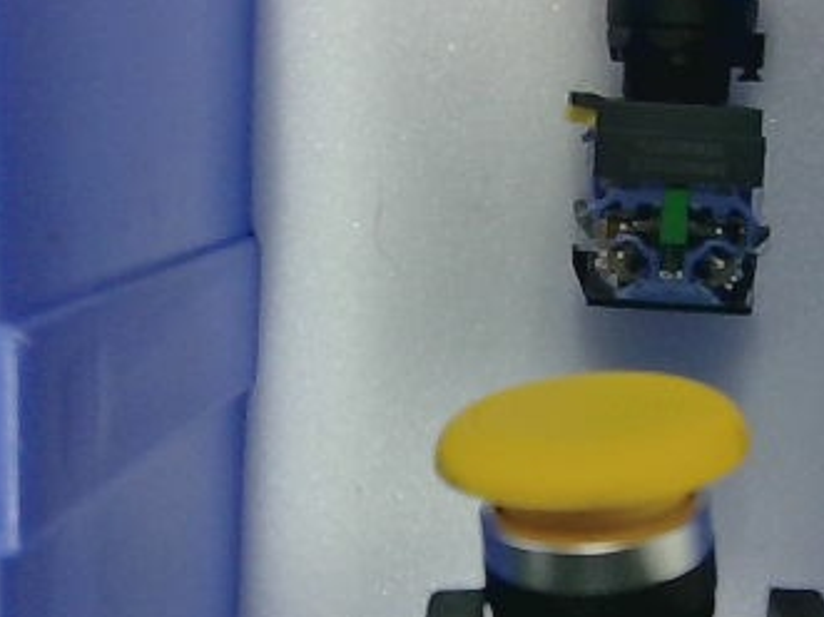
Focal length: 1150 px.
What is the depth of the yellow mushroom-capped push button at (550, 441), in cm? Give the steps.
Physical span ≈ 3.8 cm
Edge pixels: (442, 437), (748, 449)
Apparent span = sqrt((748 - 442)^2 + (449 - 437)^2) = 306 px
Distance = focal length * physical span / apparent span = 1150 * 3.8 / 306 = 14.3 cm
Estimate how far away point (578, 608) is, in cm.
13.1
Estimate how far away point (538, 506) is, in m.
0.13
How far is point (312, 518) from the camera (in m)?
0.26
